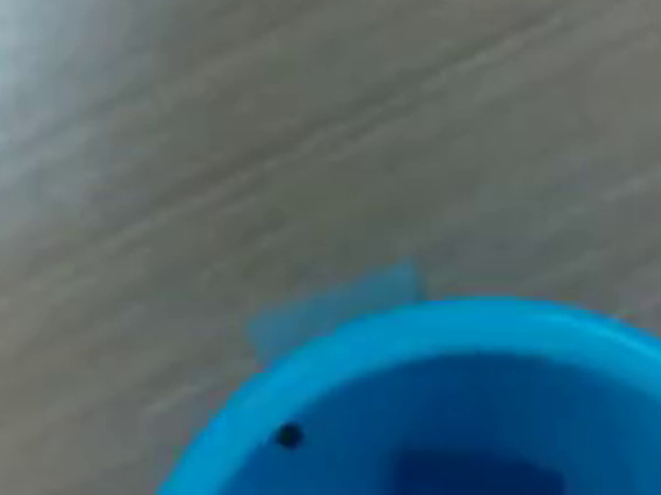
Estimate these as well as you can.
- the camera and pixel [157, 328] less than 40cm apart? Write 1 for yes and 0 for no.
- 1
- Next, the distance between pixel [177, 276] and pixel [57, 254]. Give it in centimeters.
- 2.3cm
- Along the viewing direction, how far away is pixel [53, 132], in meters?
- 0.256m
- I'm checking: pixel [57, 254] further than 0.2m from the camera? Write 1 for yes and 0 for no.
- 1
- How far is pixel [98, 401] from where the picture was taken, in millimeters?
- 258mm
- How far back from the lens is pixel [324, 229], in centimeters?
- 25.8cm
